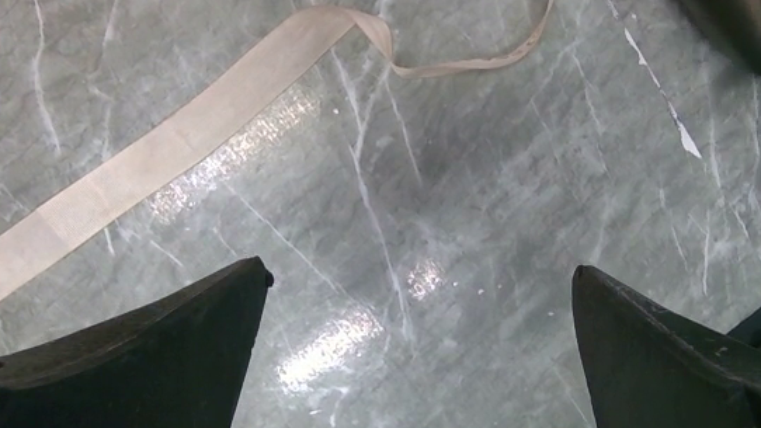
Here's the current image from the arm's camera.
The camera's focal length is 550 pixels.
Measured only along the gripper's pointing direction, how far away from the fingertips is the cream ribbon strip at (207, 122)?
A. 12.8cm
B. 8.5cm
A.
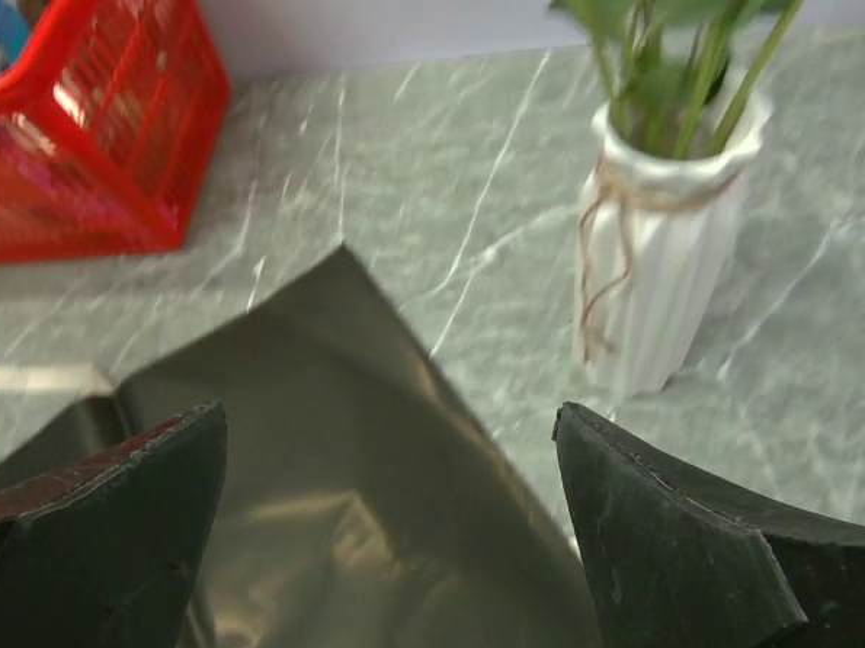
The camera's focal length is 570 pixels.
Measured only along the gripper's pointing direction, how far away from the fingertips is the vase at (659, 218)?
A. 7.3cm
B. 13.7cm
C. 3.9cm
B.
